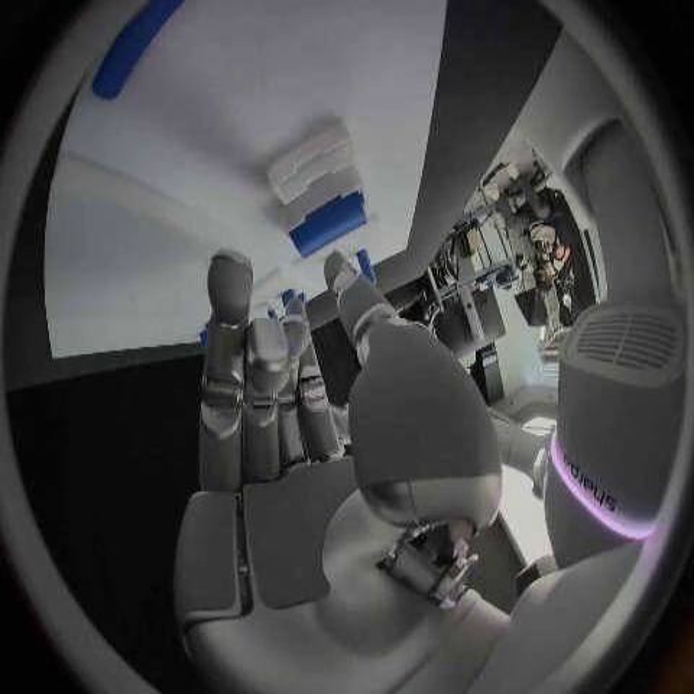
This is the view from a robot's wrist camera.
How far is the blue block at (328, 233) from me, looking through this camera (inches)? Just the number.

5.6

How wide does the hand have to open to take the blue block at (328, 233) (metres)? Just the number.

0.023

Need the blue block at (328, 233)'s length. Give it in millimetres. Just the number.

60

